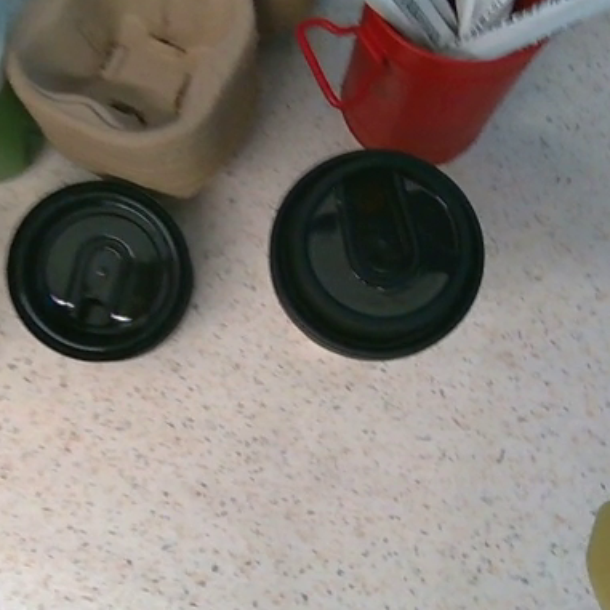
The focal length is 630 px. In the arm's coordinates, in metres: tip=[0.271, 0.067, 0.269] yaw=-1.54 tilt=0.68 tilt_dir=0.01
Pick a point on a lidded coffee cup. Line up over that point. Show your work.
Lidded coffee cup: at (378, 252)
Where the gripper would land: (268, 465)
Error right in the image ≈ 0.044 m
Error up in the image ≈ 0.086 m
Image right, in the arm's axes = (cos(yaw), sin(yaw)) = (cos(-1.54), sin(-1.54)) = (0.031, -1.000)
Image up, in the arm's axes = (-sin(yaw), cos(yaw)) = (1.000, 0.031)
Move = error right · image right + error up · image up = 0.044 · (0.031, -1.000) + 0.086 · (1.000, 0.031) = (0.087, -0.041) m
Target = tip + move = (0.271, 0.067) + (0.087, -0.041) = (0.358, 0.026) m
Distance to move = √(0.087² + (-0.041)²) = 0.096 m
Lined up already (within 0.02 m)? 0.096 ≥ 0.02, so no
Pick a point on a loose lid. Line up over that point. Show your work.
Loose lid: at (98, 269)
Where the gripper would land: (268, 465)
Error right in the image ≈ -0.087 m
Error up in the image ≈ 0.101 m
Image right, in the arm's axes = (cos(yaw), sin(yaw)) = (cos(-1.54), sin(-1.54)) = (0.031, -1.000)
Image up, in the arm's axes = (-sin(yaw), cos(yaw)) = (1.000, 0.031)
Move = error right · image right + error up · image up = -0.087 · (0.031, -1.000) + 0.101 · (1.000, 0.031) = (0.098, 0.090) m
Target = tip + move = (0.271, 0.067) + (0.098, 0.090) = (0.369, 0.157) m
Distance to move = √(0.098² + 0.090²) = 0.133 m
Lined up already (within 0.02 m)? 0.133 ≥ 0.02, so no
